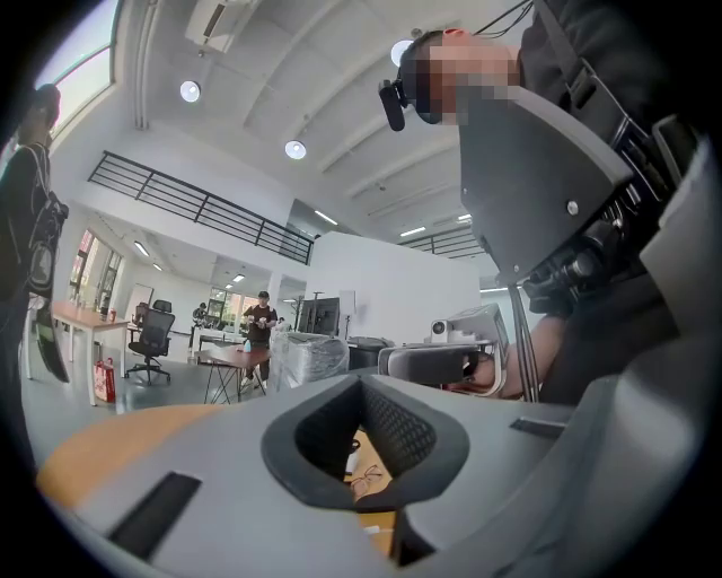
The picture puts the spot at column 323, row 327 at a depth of 4.01 metres.
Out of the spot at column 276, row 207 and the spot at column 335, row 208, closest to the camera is the spot at column 276, row 207.
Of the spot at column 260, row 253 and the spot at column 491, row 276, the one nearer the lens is the spot at column 491, row 276.
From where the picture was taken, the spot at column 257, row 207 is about 5.18 metres away.
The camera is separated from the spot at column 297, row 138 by 5.05 metres.
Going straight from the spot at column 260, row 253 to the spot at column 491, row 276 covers 7.13 metres.
